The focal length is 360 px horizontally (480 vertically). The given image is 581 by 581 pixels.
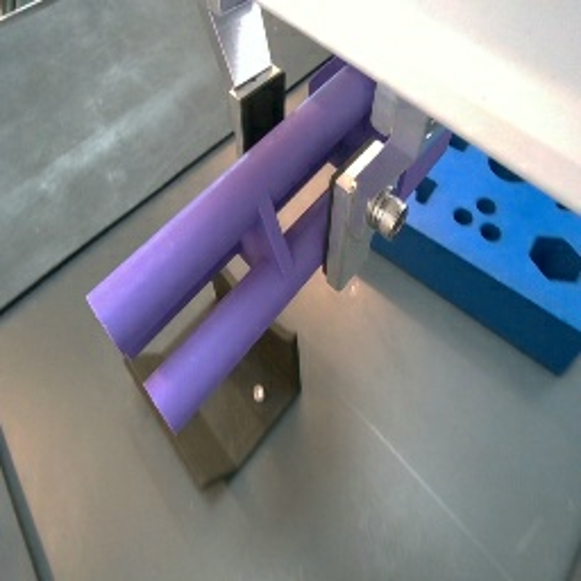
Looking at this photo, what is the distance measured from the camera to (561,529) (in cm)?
25.9

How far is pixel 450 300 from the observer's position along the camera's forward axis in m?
0.356

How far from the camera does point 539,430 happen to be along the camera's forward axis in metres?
0.293

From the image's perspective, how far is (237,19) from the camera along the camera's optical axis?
0.121m

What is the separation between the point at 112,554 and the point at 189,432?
9.1cm

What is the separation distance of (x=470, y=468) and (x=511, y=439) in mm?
42

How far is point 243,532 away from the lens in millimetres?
276

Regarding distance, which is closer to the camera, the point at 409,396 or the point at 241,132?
the point at 241,132

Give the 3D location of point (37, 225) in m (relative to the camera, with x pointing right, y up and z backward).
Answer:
(-0.288, 0.057, -0.409)

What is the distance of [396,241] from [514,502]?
0.197 m

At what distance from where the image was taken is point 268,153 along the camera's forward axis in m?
0.106

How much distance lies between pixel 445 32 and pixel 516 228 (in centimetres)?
32.7

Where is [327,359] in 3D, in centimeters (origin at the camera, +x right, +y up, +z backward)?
(4.2, -5.0, -33.9)

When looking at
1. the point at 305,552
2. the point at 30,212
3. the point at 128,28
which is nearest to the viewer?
the point at 305,552

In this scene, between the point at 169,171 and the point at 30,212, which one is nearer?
the point at 30,212

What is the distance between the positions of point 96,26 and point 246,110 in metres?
0.432

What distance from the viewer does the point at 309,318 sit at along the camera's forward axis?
362 mm

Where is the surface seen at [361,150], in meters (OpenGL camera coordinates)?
(0.023, 0.031, -0.106)

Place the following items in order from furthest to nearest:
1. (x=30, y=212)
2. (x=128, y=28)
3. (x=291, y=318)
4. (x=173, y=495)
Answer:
(x=128, y=28), (x=30, y=212), (x=291, y=318), (x=173, y=495)

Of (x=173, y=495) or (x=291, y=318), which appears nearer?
(x=173, y=495)

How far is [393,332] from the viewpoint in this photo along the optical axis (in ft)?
1.138

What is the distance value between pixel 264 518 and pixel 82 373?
0.214 metres

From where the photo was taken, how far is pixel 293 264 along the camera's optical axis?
0.376 feet
